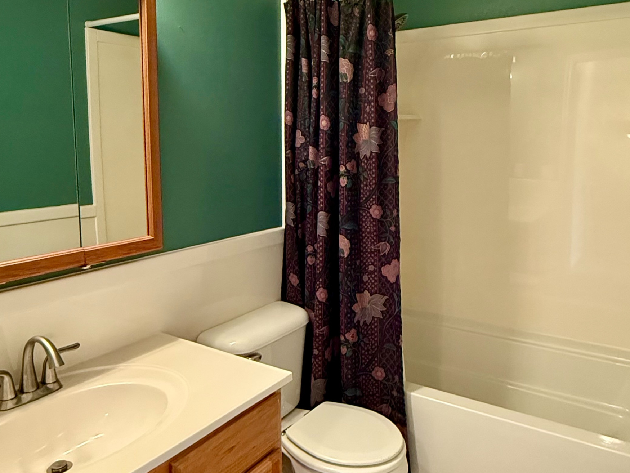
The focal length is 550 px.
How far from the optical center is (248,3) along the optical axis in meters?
2.01

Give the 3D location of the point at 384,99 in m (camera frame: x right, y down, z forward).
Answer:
(0.25, -0.49, 1.96)

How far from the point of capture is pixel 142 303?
168 cm

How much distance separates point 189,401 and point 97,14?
3.44 ft

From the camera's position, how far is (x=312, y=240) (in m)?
2.14

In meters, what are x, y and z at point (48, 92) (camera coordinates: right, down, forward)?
(-0.67, -0.36, 1.38)

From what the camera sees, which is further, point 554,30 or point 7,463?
point 554,30

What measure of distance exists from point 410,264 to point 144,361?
1.70 m

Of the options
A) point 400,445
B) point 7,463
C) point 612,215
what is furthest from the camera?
point 612,215

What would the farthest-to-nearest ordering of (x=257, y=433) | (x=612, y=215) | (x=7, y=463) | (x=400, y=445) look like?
(x=612, y=215) → (x=400, y=445) → (x=257, y=433) → (x=7, y=463)

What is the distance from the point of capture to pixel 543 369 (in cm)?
256

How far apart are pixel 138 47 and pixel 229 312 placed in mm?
952

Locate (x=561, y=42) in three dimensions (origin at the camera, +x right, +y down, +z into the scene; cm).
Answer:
(107, -84, 239)

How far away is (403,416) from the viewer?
6.85 feet

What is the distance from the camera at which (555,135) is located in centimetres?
245

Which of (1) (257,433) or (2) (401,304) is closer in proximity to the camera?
(1) (257,433)

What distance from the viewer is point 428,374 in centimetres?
283

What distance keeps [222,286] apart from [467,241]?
1.33 meters

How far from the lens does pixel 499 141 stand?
8.46ft

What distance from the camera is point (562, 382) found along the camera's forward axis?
251 cm

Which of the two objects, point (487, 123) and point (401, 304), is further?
point (487, 123)

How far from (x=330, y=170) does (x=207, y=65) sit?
581mm

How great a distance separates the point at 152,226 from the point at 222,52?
677 mm
